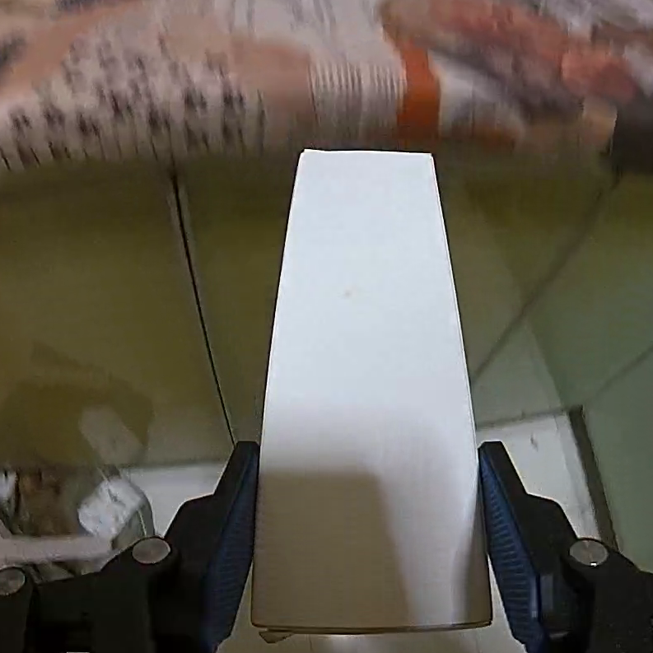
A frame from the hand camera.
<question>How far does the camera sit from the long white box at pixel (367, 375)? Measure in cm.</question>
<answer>12.4</answer>
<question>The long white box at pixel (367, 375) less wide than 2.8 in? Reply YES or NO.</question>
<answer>YES</answer>
